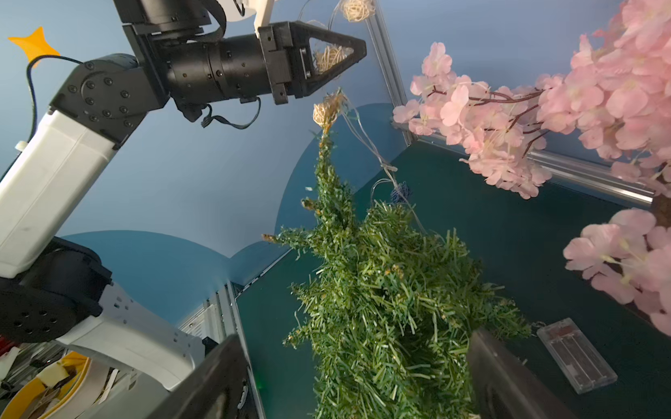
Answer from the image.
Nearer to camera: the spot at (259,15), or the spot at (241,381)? The spot at (241,381)
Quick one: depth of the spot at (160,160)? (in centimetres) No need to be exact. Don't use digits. Sixty-four centimetres
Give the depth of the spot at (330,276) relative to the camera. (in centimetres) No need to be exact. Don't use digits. Twenty-three centimetres
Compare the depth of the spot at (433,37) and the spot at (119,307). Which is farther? The spot at (433,37)
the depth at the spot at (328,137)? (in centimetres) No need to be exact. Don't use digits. Twenty centimetres
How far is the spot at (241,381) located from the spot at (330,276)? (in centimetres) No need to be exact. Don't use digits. Thirteen centimetres
